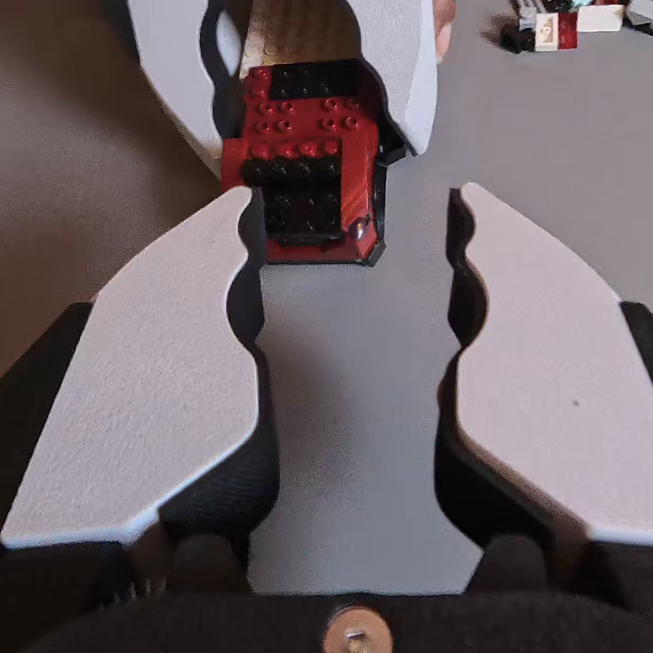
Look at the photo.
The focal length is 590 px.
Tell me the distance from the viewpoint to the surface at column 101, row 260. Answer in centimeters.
23.5
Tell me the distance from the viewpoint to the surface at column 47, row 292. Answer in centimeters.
23.7
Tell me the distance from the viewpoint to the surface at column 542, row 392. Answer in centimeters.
7.9
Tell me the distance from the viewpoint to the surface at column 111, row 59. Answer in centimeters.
26.3
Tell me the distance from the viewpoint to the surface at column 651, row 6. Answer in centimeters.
19.6
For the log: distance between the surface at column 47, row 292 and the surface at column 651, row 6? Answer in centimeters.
25.4
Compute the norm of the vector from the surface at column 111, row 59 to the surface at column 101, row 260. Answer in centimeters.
10.2
